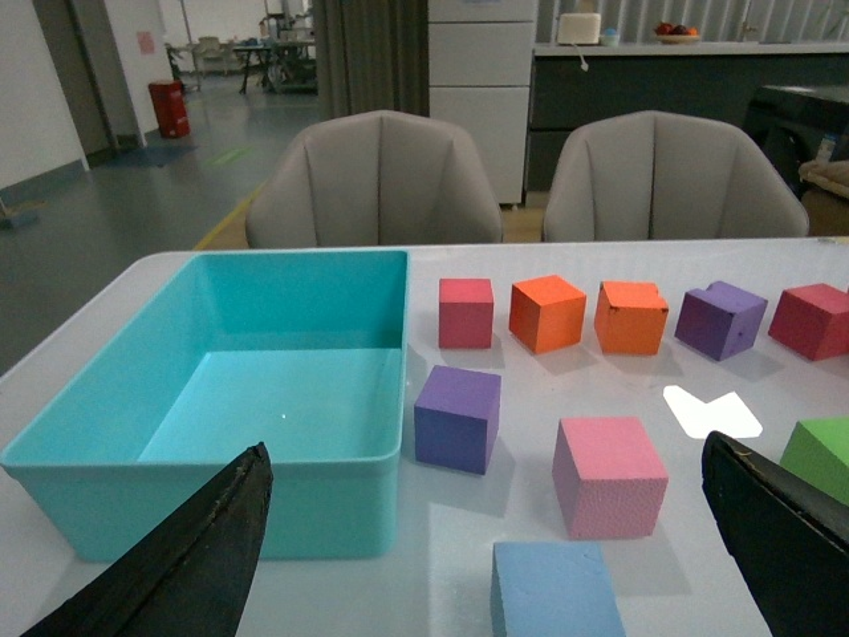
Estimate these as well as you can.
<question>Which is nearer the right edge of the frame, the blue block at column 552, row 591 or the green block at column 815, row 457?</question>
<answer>The green block</answer>
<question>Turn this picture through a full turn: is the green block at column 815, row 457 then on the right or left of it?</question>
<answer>Right</answer>
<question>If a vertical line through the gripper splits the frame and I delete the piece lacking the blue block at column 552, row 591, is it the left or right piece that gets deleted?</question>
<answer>Left</answer>
